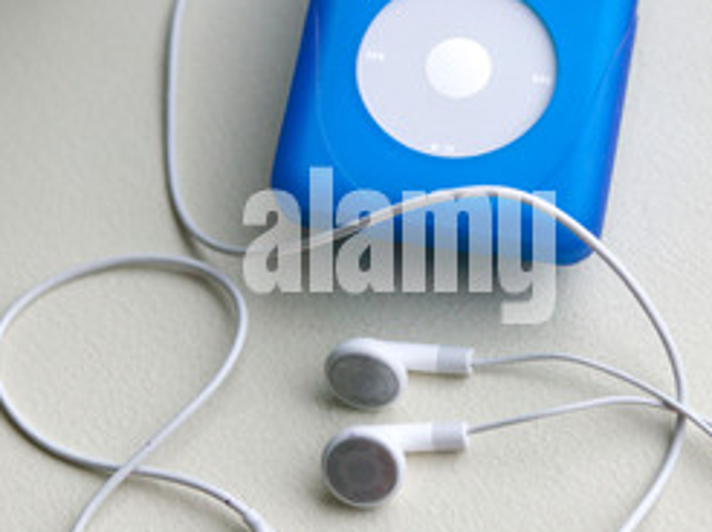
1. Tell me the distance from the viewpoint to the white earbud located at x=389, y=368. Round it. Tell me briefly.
Maybe 47 cm.
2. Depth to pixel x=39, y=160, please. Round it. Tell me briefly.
Close to 50 cm.
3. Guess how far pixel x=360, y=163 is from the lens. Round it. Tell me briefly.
It's roughly 48 cm from the lens.
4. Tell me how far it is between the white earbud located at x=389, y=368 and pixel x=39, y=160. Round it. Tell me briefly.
Estimated: 10 cm.
